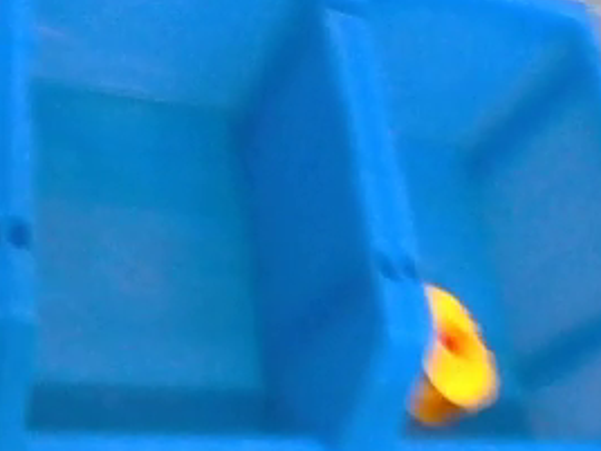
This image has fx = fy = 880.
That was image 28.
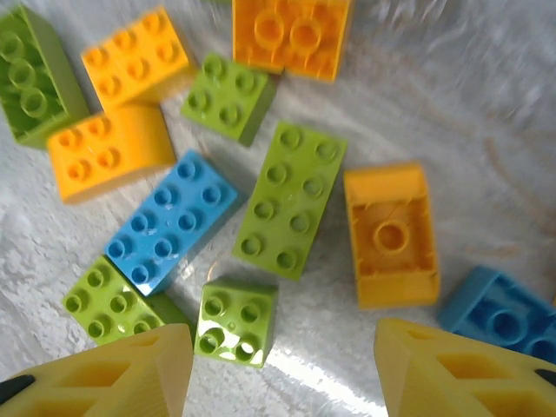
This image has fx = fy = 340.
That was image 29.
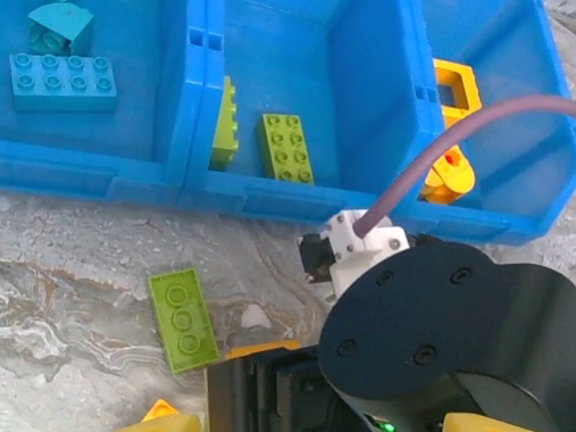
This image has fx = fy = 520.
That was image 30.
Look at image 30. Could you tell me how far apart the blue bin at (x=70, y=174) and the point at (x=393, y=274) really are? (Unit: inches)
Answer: 8.7
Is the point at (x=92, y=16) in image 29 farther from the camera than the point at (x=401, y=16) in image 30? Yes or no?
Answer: no
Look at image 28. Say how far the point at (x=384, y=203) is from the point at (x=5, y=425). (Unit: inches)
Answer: 6.8
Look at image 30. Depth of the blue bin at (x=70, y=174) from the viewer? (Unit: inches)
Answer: 12.2
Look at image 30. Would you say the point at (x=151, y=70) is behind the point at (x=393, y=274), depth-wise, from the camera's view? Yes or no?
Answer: yes
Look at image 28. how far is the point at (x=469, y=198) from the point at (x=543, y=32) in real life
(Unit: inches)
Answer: 4.0
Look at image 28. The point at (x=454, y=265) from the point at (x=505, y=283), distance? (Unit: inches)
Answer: 1.2
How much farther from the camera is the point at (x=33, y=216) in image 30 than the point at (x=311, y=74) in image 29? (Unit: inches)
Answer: 7.6
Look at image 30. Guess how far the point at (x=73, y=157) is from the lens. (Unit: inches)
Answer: 12.1
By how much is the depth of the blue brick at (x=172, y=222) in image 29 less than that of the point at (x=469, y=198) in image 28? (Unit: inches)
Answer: 15.4
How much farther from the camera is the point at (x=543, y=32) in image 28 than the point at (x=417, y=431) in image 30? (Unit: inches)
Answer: 14.1
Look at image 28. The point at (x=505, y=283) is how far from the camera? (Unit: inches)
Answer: 20.0
